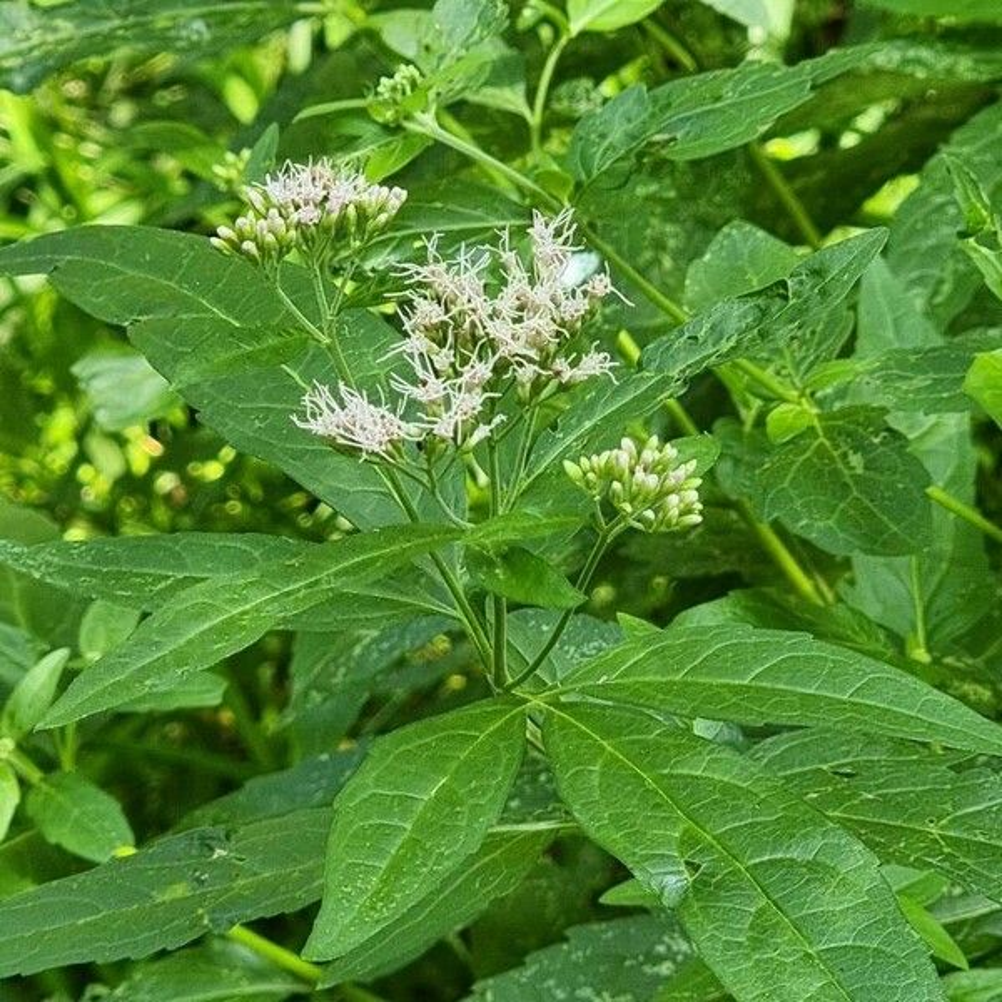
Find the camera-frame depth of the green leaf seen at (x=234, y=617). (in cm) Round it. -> 43 cm
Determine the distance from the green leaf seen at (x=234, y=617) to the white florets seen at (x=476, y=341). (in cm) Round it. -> 8 cm
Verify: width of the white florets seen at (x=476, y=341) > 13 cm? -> No
